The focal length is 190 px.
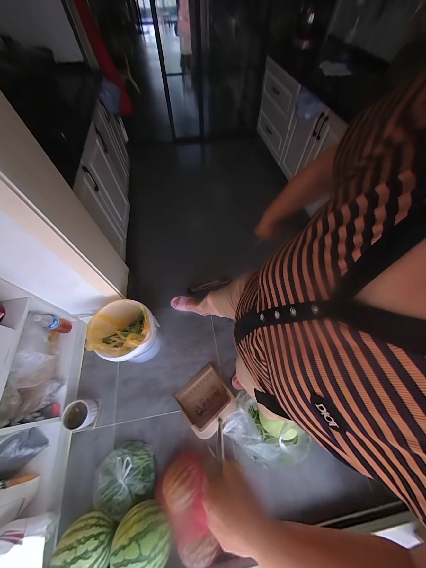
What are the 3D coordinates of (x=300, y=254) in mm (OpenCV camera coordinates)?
(109, -37, 233)

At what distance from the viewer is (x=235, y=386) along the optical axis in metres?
1.033

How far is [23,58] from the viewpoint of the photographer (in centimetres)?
94.5

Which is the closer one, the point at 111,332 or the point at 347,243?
the point at 347,243

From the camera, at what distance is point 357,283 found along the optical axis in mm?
159

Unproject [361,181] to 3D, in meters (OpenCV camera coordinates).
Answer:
(0.153, -0.106, 0.193)

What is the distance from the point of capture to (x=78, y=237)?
0.860 metres

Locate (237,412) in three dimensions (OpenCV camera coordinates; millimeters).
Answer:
(101, 529, 776)

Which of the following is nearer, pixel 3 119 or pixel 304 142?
pixel 3 119

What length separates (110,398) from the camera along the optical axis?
99.2 cm

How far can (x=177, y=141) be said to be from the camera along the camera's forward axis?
2.122 meters

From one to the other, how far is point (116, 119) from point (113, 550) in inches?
98.44

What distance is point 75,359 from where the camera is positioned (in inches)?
41.33

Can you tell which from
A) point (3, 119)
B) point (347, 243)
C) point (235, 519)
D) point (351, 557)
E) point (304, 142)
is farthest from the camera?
point (304, 142)

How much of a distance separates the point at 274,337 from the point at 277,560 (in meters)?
0.245

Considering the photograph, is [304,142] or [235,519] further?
[304,142]

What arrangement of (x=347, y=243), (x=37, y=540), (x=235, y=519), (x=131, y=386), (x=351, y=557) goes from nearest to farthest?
1. (x=347, y=243)
2. (x=351, y=557)
3. (x=235, y=519)
4. (x=37, y=540)
5. (x=131, y=386)

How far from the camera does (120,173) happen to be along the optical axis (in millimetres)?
1468

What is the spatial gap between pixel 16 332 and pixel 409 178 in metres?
1.172

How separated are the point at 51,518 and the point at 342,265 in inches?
51.48

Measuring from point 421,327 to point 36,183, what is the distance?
1.010 metres

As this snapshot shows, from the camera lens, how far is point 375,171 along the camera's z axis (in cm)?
18.1

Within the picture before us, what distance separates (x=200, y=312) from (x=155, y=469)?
73.8 centimetres
